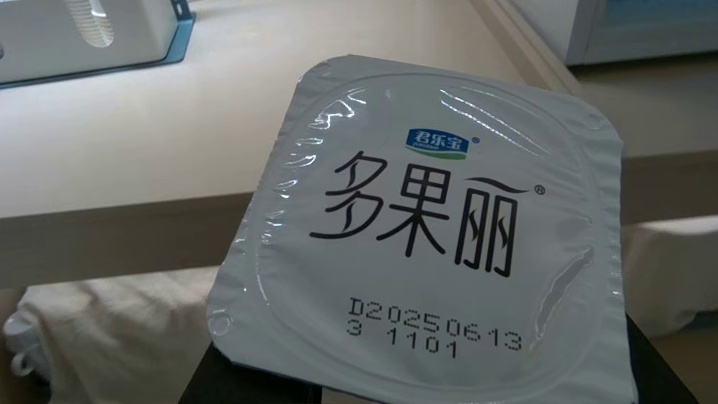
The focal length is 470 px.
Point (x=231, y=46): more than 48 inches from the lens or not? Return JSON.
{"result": false}
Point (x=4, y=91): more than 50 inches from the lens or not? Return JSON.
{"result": false}
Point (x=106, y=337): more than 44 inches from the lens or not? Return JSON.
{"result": false}
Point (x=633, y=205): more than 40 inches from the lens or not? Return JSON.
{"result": false}
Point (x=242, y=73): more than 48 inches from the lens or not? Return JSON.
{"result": false}
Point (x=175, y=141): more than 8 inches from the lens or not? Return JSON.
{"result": true}
